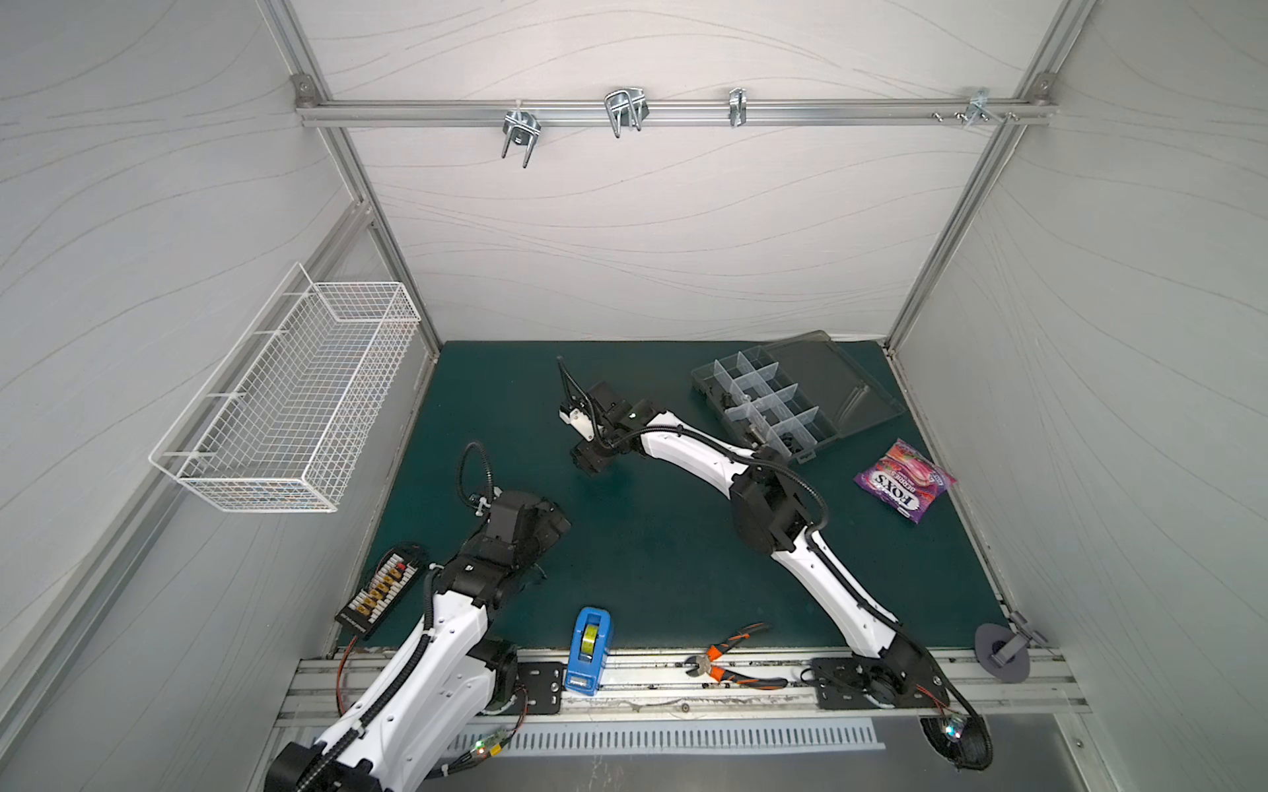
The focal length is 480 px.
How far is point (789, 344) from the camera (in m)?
1.24
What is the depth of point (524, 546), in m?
0.70
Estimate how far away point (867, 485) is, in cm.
97.9
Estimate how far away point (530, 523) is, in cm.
66.7
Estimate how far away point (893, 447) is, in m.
1.03
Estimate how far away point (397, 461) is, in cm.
107.8
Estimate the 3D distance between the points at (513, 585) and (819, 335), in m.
0.98
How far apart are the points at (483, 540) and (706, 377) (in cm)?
67.4
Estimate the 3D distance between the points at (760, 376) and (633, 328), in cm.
35.8
